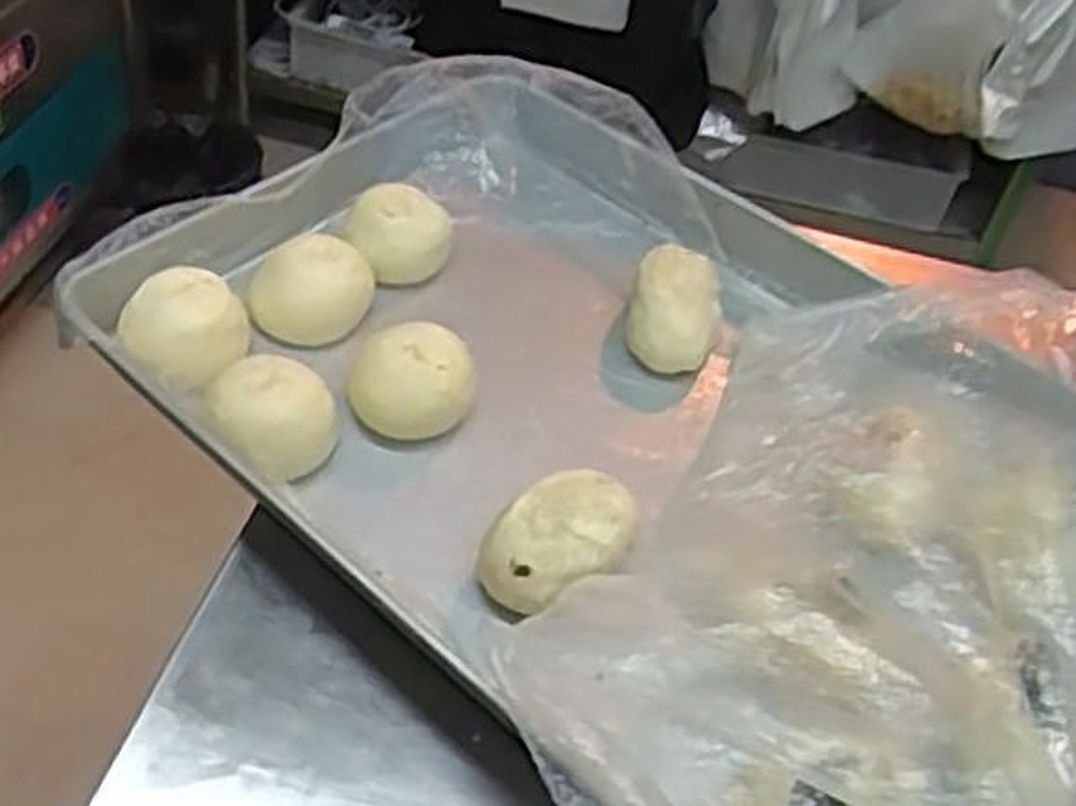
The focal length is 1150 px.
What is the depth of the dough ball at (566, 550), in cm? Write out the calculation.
Edges: (478, 583), (631, 492)
True size ≈ 9.0 cm
Apparent size = sqrt((631 - 478)^2 + (583 - 492)^2) = 178 px
Depth = focal length * true size / apparent size = 1150 * 9.0 / 178 = 58.1 cm
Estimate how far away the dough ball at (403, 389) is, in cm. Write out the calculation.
Edges: (346, 383), (476, 383)
True size ≈ 7.6 cm
Apparent size = 476 - 346 = 130 px
Depth = focal length * true size / apparent size = 1150 * 7.6 / 130 = 67.2 cm
